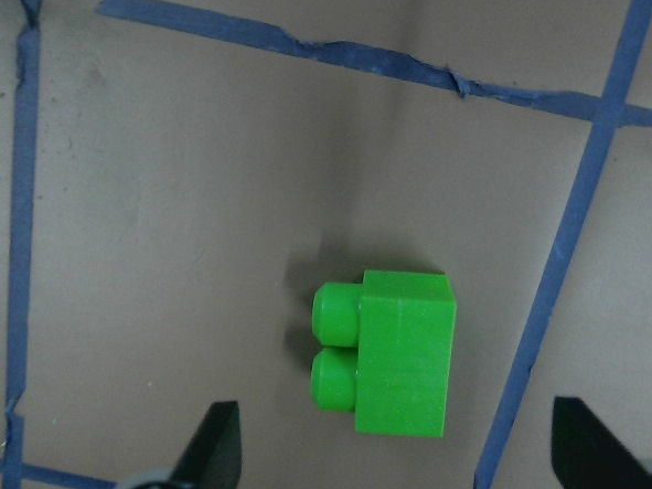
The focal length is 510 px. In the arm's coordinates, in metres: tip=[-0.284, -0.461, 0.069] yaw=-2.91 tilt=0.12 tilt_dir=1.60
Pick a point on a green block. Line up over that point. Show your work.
Green block: at (392, 367)
Where the gripper would land: (388, 350)
Gap right in the image ≈ 0.002 m
Gap up in the image ≈ -0.007 m
Image right, in the arm's axes = (cos(yaw), sin(yaw)) = (cos(-2.91), sin(-2.91)) = (-0.973, -0.230)
Image up, in the arm's axes = (-sin(yaw), cos(yaw)) = (0.230, -0.973)
Move = gap right × image right + gap up × image up = 0.002 × (-0.973, -0.230) + (-0.007) × (0.230, -0.973) = (-0.004, 0.006) m
New position = tip + move = (-0.284, -0.461) + (-0.004, 0.006) = (-0.288, -0.455) m
Distance to move = √((-0.004)² + 0.006²) = 0.007 m
Lined up to begin with (within 0.02 m)? 0.007 < 0.02, so yes
